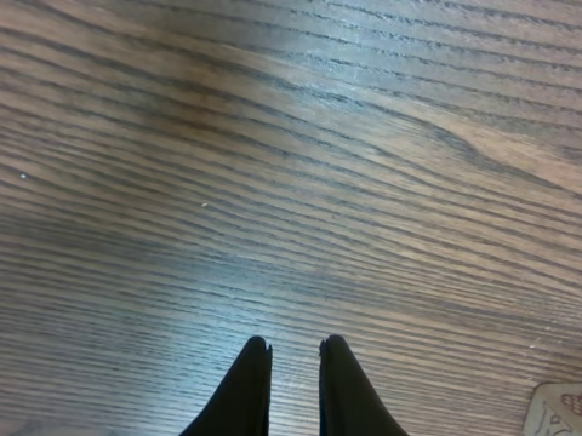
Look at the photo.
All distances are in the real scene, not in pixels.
What's the distance between the spot at <342, 383> and the spot at <477, 70>? Round it. Use a full sentence.
Answer:
Measured in 3D, the distance from the spot at <342, 383> to the spot at <477, 70> is 12 cm.
is the camera less than 6.3 cm away from the spot at <267, 378>
Answer:
Nope.
Which has the larger distance to the camera, the spot at <245, 28> or the spot at <342, 383>? Use a full sentence.
Answer:
Of the spot at <245, 28> and the spot at <342, 383>, the camera is farther from the spot at <245, 28>.
The spot at <330, 143> is how far from the camera? Round it. Use a full sentence.
Answer:
The distance from the camera to the spot at <330, 143> is 14 cm.
